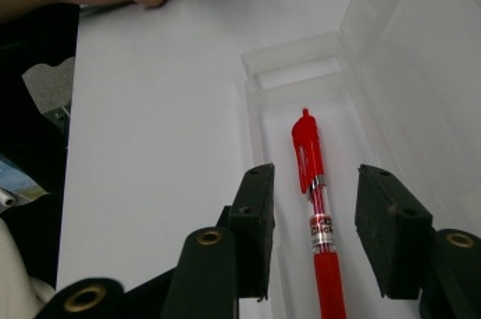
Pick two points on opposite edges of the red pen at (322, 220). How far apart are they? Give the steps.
Physical span: about 1.1 cm
Edge pixels: (310, 222), (332, 219)
Span in the image = sqrt((332 - 310)^2 + (222 - 219)^2) = 22 px
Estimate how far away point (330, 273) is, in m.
0.140
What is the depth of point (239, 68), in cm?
23.9
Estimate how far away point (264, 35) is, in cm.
25.6
